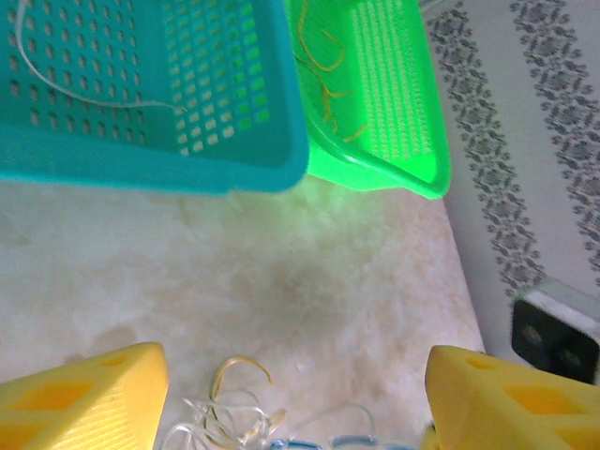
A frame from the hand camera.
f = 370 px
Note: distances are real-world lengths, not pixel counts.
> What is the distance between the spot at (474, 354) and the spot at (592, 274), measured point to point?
663 mm.
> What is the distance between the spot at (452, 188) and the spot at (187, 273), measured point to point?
605 mm.
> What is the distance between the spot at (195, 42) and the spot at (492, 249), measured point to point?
630 mm.
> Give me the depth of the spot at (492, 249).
676 mm.
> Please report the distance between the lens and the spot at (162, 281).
243 mm.
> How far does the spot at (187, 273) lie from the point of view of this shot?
258 mm.
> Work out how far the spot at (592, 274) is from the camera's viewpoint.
582 mm.
